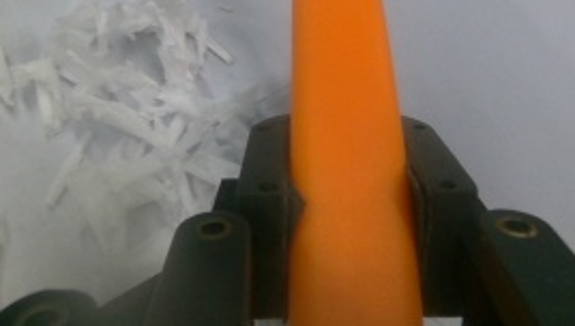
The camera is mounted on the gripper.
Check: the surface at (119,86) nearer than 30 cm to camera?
Yes
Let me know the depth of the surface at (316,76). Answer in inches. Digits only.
3.5
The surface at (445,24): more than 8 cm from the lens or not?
Yes
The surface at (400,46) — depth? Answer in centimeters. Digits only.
18.8
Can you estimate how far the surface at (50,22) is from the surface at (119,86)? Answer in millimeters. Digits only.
43
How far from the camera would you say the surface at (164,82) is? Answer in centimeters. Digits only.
17.5
